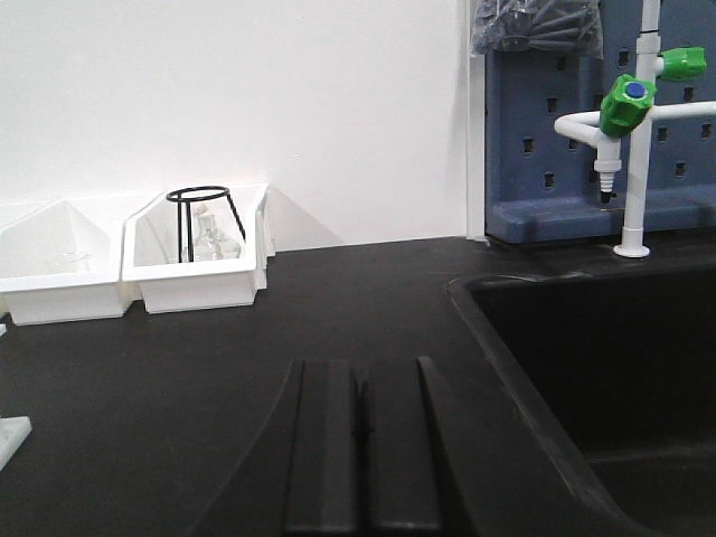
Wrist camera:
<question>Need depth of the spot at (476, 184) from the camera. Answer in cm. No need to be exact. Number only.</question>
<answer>87</answer>
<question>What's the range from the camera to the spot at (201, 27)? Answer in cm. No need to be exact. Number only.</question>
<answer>79</answer>
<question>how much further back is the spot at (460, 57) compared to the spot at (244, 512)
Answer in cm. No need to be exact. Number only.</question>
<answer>76</answer>
